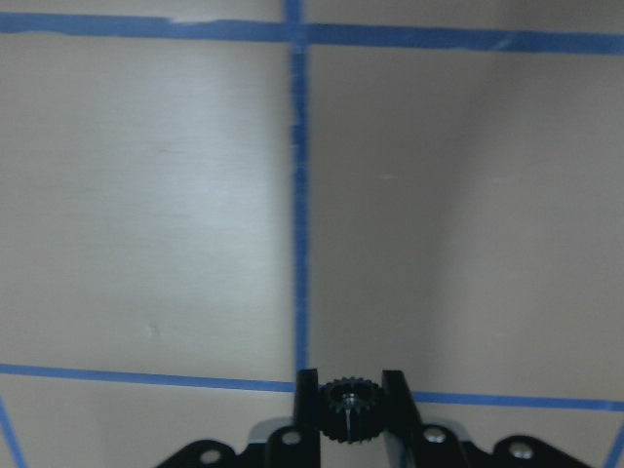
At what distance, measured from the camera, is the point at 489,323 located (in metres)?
0.30

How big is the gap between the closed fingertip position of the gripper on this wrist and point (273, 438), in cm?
5.3

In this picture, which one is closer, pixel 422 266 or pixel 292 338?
pixel 422 266

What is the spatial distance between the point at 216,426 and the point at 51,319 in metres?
0.15

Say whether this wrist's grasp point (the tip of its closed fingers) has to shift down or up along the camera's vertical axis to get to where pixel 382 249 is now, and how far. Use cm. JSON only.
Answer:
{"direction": "up", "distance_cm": 4.9}

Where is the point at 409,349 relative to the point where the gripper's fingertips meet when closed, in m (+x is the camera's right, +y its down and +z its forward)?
(0.055, 0.023, 0.158)

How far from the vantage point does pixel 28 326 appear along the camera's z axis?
12.91 inches

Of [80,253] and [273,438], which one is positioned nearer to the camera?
[273,438]

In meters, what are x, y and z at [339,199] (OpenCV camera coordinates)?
(0.015, -0.022, 0.270)

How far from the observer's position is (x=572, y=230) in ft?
0.89

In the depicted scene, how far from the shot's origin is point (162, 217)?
282mm

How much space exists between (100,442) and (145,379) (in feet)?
0.30

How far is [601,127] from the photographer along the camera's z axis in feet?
0.80

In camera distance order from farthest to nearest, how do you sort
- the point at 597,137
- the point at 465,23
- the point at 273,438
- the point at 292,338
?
the point at 292,338 → the point at 597,137 → the point at 465,23 → the point at 273,438

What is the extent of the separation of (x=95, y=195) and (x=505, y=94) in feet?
0.80

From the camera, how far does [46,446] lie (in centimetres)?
39.0

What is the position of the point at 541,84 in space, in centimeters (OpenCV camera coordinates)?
(11.8, -7.9, 23.5)

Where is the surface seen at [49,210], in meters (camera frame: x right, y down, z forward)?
(-0.166, -0.016, 0.283)

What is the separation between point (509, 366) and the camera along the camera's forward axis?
12.58 inches

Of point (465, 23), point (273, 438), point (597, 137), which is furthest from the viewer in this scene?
point (597, 137)

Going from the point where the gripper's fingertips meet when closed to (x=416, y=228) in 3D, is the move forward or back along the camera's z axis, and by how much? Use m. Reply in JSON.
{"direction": "forward", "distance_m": 0.115}

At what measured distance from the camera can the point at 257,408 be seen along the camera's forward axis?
35.4 centimetres

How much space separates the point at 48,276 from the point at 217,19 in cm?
20.5

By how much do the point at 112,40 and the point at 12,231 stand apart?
0.475ft

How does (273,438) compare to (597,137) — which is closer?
(273,438)

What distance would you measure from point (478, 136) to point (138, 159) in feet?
0.64

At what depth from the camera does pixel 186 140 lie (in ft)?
0.85
